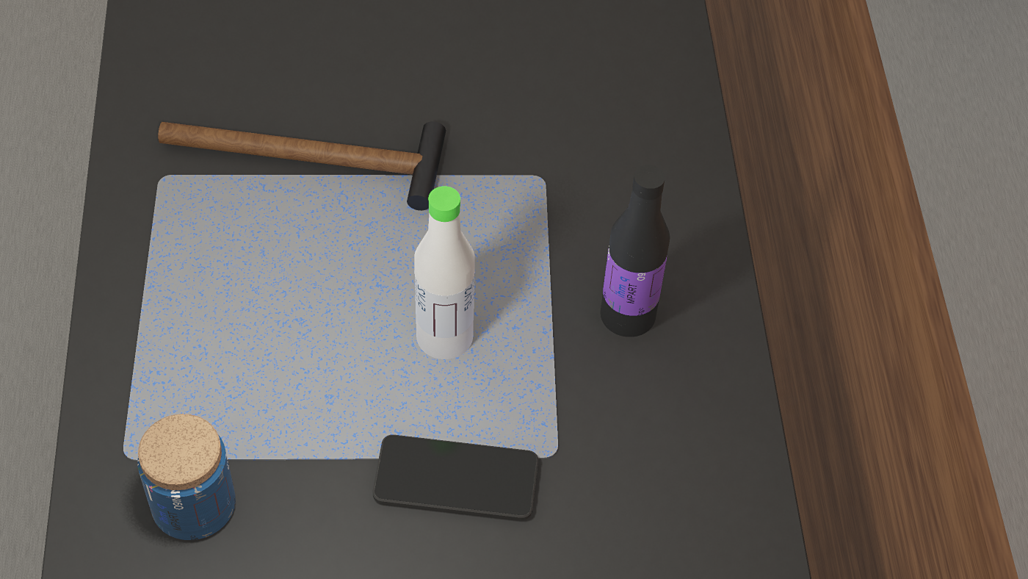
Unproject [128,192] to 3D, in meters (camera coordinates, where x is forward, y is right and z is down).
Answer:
(1.841, -0.433, -0.109)

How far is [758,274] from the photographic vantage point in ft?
7.564

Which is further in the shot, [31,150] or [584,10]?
[31,150]

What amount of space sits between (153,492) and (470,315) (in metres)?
0.369

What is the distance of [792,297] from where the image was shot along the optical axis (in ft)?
6.910

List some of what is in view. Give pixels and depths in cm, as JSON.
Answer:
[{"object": "jar", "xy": [186, 477], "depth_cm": 150.5}, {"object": "hammer", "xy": [324, 152], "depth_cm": 185.1}]

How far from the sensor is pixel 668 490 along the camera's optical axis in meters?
1.642

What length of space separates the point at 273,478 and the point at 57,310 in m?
1.123

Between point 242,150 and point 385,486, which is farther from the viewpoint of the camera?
point 242,150

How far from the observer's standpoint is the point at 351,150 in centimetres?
185.1

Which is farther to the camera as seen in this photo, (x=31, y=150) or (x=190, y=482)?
(x=31, y=150)

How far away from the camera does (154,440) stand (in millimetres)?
1527

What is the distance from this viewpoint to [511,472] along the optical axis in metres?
1.636

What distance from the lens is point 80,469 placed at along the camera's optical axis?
1.634 m

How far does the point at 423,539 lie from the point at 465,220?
1.298 feet

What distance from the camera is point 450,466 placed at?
1.637 metres

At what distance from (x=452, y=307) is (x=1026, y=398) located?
1.298 meters

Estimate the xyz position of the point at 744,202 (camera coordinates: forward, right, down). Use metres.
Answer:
(2.385, 0.336, -0.126)
